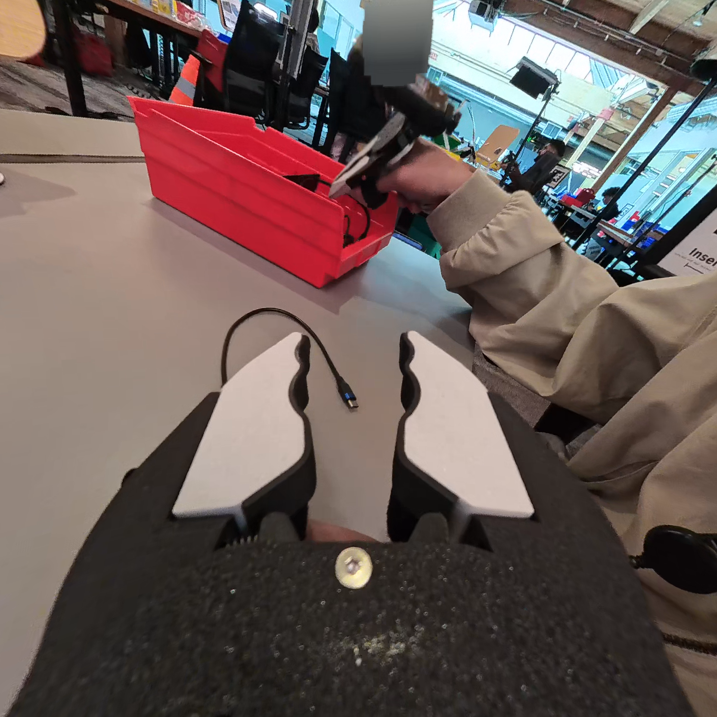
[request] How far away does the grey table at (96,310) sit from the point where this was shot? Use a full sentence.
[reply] The grey table at (96,310) is at a depth of 9.3 in.
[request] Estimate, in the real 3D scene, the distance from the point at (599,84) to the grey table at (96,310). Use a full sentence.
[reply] The point at (599,84) and the grey table at (96,310) are 301.7 in apart.
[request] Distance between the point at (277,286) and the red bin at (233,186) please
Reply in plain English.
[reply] Straight-line distance, the point at (277,286) to the red bin at (233,186): 4.7 in.
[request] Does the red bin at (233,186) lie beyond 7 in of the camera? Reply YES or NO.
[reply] YES
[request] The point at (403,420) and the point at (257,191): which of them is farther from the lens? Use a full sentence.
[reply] Out of the point at (403,420) and the point at (257,191), the one further from the camera is the point at (257,191).
